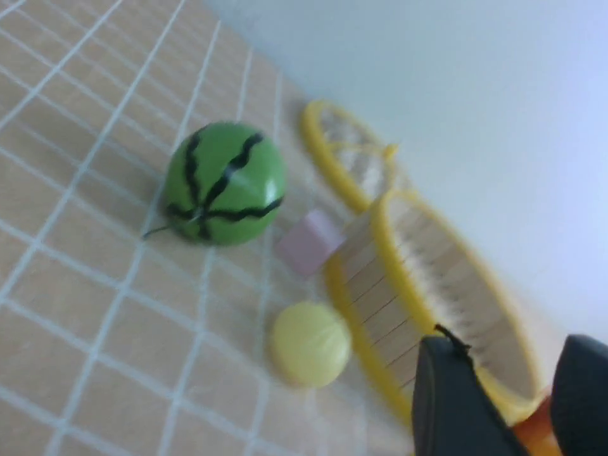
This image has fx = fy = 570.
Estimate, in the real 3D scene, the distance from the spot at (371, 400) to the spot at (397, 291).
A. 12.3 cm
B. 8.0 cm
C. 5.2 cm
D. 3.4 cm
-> B
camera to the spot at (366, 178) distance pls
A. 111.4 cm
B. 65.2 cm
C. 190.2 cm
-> B
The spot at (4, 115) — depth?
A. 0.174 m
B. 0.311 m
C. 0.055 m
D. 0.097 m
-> B
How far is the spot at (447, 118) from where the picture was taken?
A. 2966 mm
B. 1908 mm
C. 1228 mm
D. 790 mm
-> D
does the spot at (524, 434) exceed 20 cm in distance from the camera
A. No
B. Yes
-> B
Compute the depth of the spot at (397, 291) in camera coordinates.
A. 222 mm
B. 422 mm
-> B
